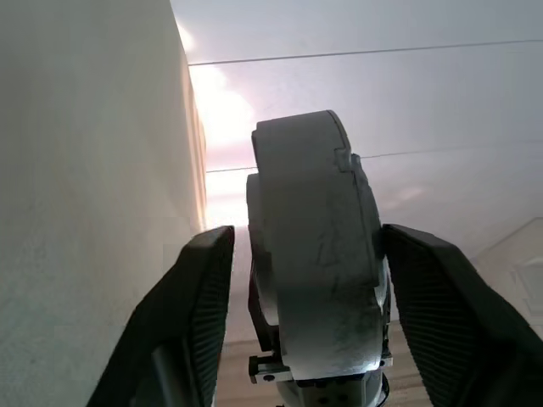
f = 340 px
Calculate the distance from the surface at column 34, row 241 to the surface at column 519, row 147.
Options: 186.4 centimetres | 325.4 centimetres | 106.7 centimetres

106.7 centimetres

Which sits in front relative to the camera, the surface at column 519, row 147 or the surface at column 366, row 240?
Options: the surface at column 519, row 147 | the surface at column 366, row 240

the surface at column 366, row 240

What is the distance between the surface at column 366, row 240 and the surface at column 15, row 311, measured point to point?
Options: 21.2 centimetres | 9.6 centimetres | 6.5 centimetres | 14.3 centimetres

14.3 centimetres

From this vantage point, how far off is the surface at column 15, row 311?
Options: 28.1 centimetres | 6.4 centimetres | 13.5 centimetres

13.5 centimetres

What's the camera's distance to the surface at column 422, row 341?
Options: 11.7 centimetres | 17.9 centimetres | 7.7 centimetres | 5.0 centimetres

7.7 centimetres

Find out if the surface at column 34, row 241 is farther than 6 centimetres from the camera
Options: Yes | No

Yes

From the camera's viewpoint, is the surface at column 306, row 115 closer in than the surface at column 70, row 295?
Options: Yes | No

Yes

